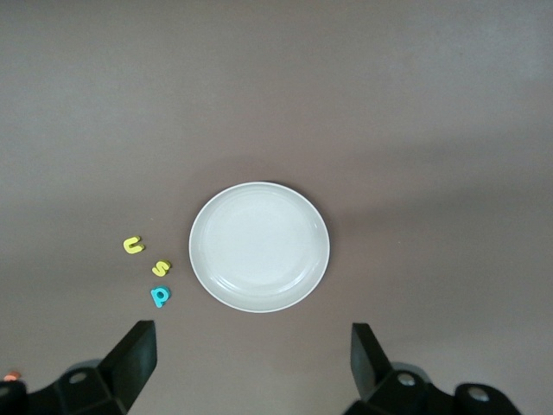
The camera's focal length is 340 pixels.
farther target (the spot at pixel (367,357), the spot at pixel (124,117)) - The spot at pixel (124,117)
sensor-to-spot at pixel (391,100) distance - 44 cm
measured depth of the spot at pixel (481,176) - 47 cm
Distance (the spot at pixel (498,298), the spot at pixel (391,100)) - 35 cm
